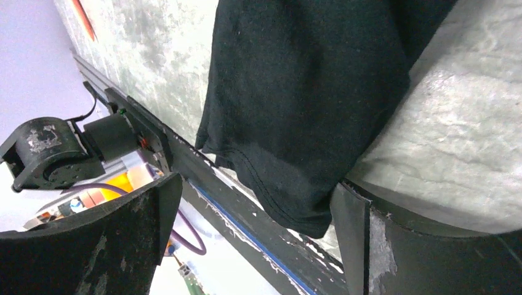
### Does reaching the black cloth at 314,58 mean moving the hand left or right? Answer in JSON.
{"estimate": "right"}

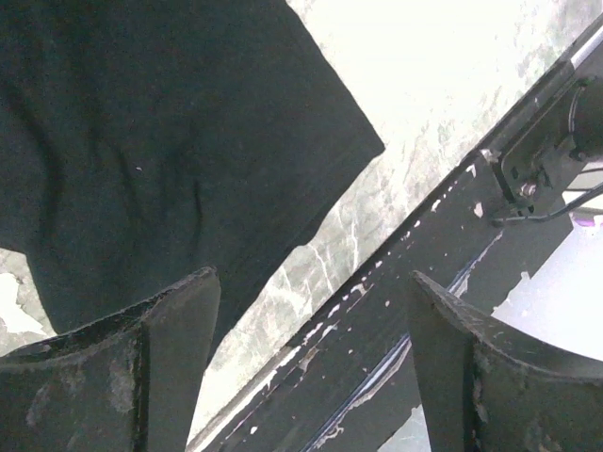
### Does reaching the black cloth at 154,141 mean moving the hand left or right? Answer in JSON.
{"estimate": "left"}

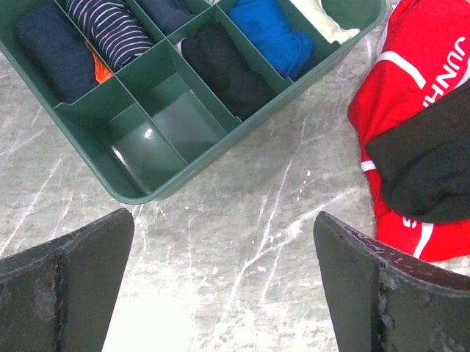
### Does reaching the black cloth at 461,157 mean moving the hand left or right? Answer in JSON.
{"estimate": "right"}

